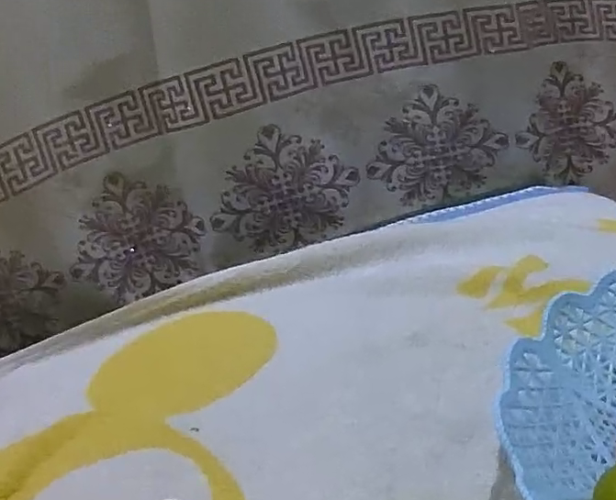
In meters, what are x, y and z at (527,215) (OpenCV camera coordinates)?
(0.175, -0.032, 0.433)

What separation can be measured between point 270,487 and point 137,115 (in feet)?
1.177

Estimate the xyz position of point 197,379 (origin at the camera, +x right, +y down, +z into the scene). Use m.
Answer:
(-0.077, 0.085, 0.373)

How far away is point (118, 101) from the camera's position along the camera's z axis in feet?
1.593

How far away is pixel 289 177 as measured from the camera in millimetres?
535

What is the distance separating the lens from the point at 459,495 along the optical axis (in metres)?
0.227

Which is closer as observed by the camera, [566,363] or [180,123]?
[566,363]

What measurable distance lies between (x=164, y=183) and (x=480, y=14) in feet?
1.104

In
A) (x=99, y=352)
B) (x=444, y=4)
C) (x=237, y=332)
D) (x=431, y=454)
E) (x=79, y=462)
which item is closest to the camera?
(x=431, y=454)

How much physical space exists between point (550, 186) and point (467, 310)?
0.863 ft

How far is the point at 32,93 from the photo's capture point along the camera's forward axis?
0.458 m

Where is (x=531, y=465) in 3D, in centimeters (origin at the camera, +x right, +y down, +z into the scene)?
(7.7, 7.5, 17.5)

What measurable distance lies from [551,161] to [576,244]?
8.78 inches

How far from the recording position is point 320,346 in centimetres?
36.7

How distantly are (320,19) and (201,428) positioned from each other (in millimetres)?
361

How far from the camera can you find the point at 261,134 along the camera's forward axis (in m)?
0.511

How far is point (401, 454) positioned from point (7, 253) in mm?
424

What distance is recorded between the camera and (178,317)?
465mm

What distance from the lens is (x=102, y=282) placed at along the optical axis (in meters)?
0.537

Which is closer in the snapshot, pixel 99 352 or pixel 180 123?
pixel 99 352

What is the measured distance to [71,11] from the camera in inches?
17.38

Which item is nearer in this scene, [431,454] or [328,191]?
[431,454]

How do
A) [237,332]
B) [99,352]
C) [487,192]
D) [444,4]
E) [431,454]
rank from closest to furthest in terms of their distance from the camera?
[431,454], [237,332], [99,352], [444,4], [487,192]
